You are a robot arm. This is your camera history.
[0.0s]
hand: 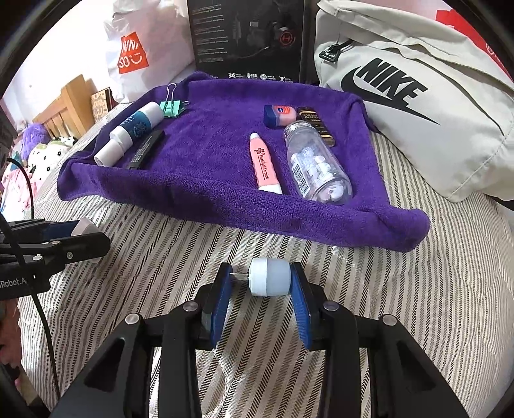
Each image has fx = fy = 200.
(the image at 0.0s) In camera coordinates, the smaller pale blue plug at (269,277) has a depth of 10 cm.
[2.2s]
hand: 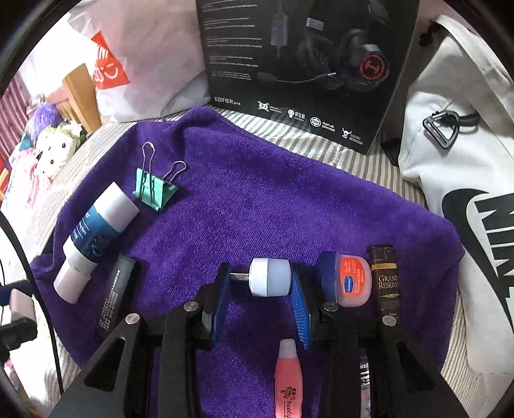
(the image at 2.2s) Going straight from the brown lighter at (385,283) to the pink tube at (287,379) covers 9 cm.
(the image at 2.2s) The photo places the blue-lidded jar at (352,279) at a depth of 10 cm.
